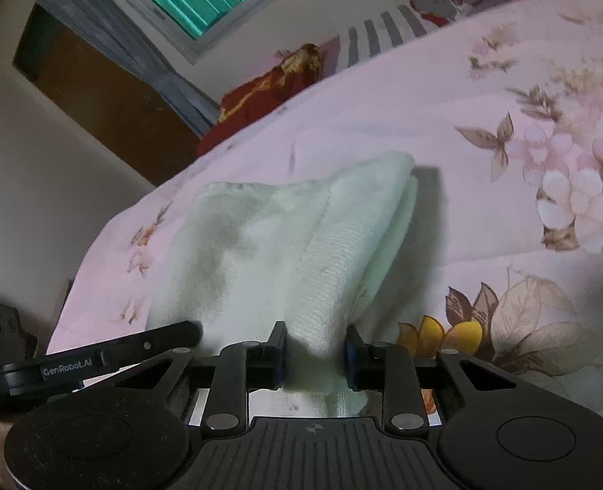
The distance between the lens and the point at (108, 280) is 22.1in.
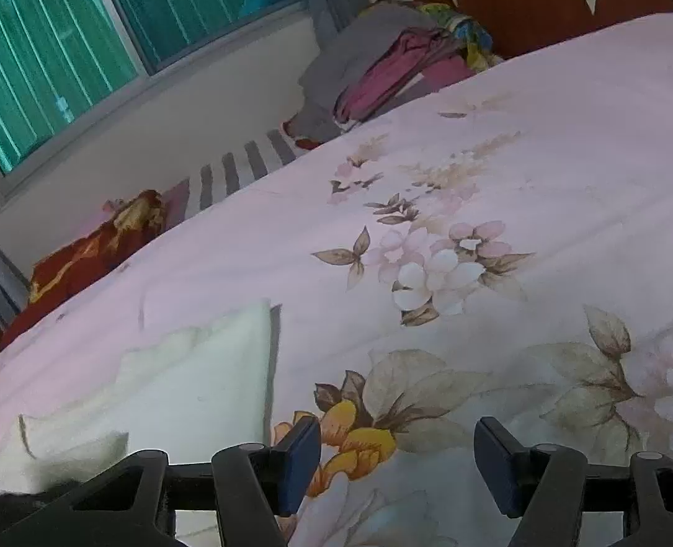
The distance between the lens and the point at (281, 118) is 71.8in.
